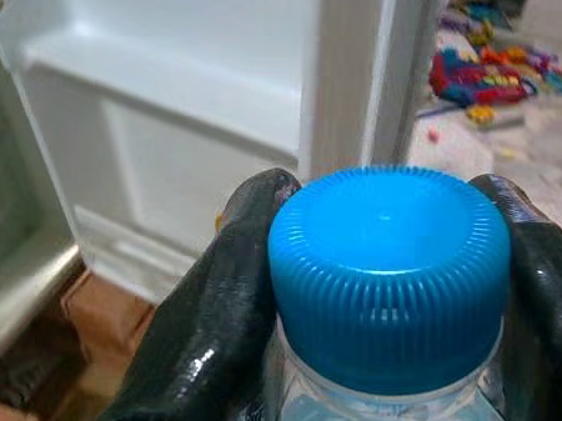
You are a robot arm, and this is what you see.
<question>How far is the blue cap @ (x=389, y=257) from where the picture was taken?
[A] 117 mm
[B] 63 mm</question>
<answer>[B]</answer>
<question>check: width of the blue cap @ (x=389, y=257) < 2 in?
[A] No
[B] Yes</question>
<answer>[B]</answer>
